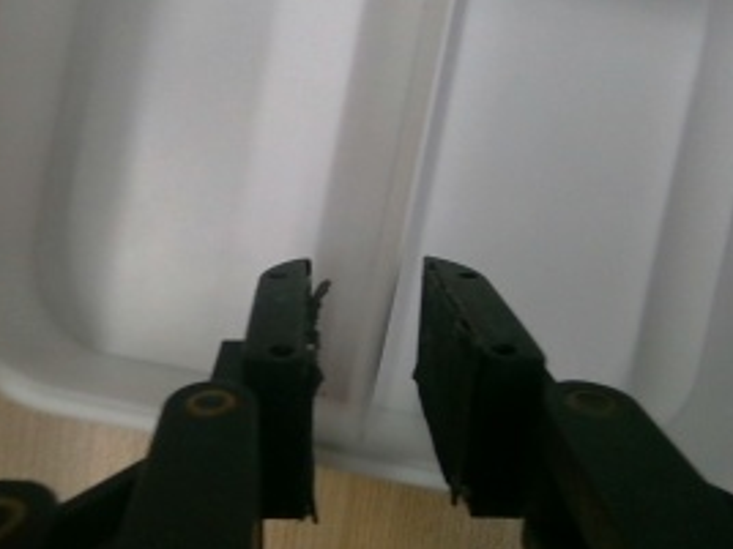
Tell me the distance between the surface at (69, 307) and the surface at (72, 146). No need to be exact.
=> 0.04 meters.
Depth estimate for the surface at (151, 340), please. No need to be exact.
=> 0.13 meters.
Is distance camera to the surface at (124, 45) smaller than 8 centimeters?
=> No.
